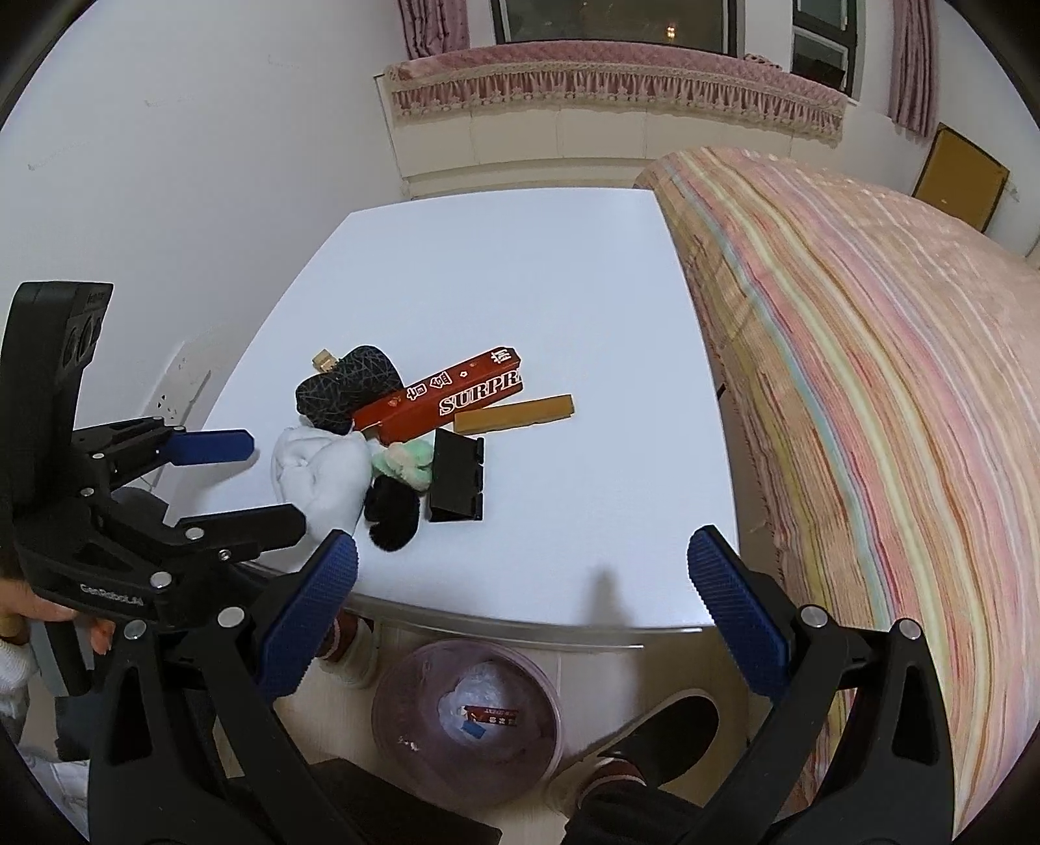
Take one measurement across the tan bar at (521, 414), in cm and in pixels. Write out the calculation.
Physical size ≈ 6.1 cm
Edges: (453, 426), (574, 406)
Size in pixels = √((574 − 453)² + (426 − 406)²) = 123 px
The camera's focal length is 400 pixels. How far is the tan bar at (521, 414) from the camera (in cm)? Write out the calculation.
Distance = focal length × physical size ÷ size in pixels = 400 × 6.1 ÷ 123 = 19.8 cm
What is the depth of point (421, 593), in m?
0.158
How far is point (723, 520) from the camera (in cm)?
16.0
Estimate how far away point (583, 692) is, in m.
0.498
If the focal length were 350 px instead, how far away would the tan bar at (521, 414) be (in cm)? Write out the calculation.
Distance = focal length × physical size ÷ size in pixels = 350 × 6.1 ÷ 123 = 17.4 cm
